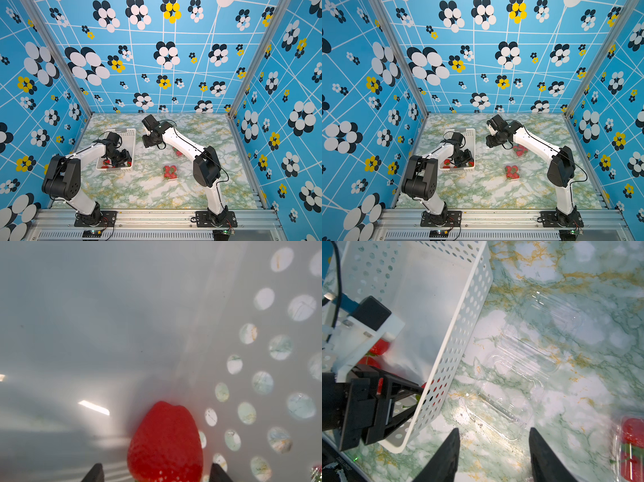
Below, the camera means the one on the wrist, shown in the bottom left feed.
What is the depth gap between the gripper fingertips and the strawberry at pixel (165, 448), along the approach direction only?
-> 6 millimetres
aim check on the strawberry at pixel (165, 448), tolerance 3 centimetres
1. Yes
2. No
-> 1
